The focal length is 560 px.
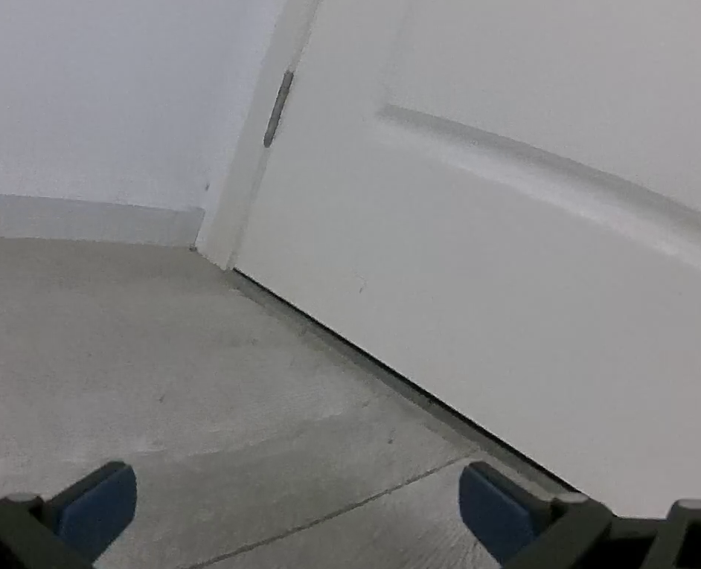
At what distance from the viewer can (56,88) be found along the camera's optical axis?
675 mm

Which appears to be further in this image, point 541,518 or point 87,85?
point 87,85

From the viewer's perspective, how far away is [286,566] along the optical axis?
0.33m

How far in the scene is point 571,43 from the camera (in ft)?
1.73

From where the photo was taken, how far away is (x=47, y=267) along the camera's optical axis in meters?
0.69

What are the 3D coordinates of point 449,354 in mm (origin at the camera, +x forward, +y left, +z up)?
(622, -112, -77)

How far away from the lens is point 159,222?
2.866 feet

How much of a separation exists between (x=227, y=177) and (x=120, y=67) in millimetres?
251

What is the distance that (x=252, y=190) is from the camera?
33.81 inches

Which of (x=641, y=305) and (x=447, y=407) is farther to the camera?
(x=447, y=407)

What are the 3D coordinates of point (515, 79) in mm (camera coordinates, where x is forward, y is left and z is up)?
(571, -183, 226)

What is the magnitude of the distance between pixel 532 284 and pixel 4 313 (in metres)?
0.56

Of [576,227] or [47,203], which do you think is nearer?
[576,227]

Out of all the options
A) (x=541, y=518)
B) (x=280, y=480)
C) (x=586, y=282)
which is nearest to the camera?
(x=541, y=518)

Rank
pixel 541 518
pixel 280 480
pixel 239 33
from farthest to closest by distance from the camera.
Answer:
1. pixel 239 33
2. pixel 280 480
3. pixel 541 518

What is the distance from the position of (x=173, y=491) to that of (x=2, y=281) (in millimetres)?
413

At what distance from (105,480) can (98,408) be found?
35.9 centimetres

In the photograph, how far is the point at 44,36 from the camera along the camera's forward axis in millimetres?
628

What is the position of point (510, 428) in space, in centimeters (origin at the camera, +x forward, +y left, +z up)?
(57.0, -17.3, -15.1)

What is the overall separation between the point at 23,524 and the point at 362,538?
346 millimetres

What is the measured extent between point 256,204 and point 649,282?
57.4 cm

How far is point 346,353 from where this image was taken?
2.406 feet

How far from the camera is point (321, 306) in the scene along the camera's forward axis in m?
0.76
